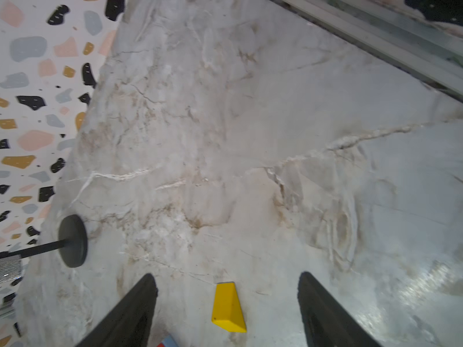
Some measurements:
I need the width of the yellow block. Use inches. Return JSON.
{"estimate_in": 1.4}
